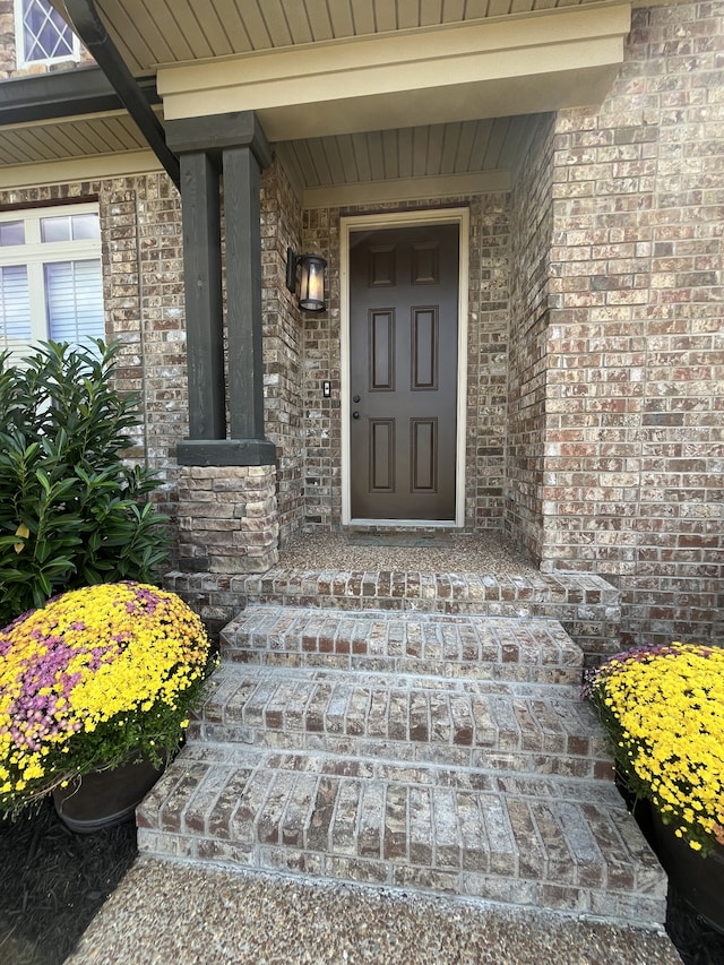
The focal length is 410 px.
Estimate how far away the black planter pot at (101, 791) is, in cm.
136.7
